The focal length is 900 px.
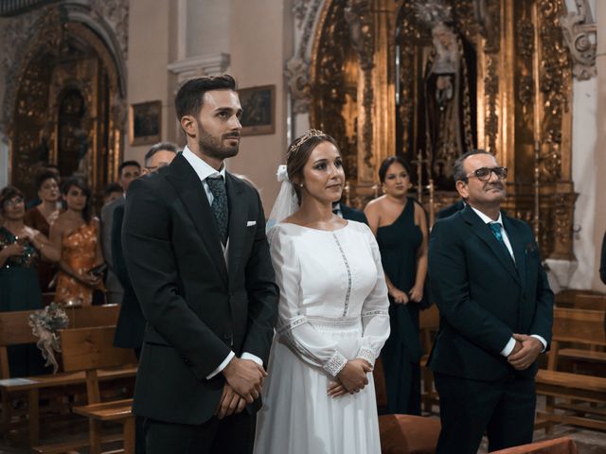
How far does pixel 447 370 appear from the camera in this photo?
158 inches

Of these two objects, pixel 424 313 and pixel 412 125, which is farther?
pixel 412 125

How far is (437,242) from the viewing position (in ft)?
13.4

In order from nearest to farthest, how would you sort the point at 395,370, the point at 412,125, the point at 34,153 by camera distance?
the point at 395,370, the point at 412,125, the point at 34,153

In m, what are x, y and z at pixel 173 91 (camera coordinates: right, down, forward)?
(-1.86, -1.96, 12.91)

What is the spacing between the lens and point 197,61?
12.6m

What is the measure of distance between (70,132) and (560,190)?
1065 cm

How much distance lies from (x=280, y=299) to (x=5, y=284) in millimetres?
4459

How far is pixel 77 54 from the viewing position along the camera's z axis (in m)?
16.1

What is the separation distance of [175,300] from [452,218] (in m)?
1.69

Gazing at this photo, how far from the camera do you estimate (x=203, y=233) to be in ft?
9.65

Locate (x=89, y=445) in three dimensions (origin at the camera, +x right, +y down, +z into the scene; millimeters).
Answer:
(-1399, 1436, 5863)

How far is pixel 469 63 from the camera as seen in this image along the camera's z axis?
10031 mm

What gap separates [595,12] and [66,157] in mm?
11086

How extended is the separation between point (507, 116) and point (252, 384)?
6962 millimetres

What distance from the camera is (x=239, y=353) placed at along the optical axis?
303cm

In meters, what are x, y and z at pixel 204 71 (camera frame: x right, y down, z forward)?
(-1.37, -2.17, 12.49)

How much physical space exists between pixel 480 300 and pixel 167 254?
1.63 meters

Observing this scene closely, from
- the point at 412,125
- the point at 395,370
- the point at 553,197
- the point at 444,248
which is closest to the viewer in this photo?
the point at 444,248

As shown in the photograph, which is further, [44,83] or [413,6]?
[44,83]

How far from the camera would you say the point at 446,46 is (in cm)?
1014

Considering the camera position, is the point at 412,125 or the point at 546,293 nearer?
the point at 546,293

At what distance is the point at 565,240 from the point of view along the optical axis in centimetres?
867
